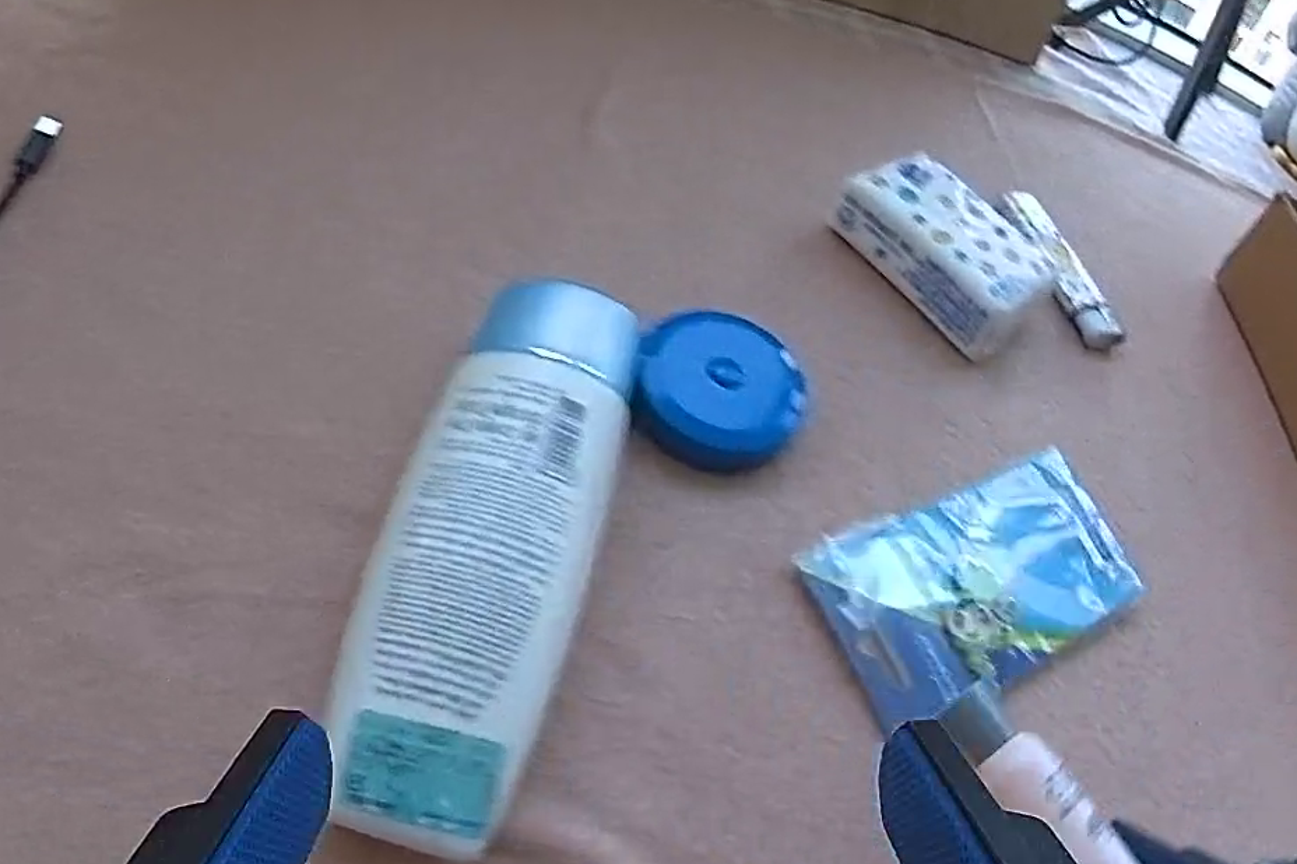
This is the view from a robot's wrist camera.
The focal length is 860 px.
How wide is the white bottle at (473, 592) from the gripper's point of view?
My estimate is 4.5 centimeters.

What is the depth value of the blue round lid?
I'd say 23.2 centimeters.

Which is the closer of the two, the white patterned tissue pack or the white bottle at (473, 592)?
The white bottle is the nearer one.

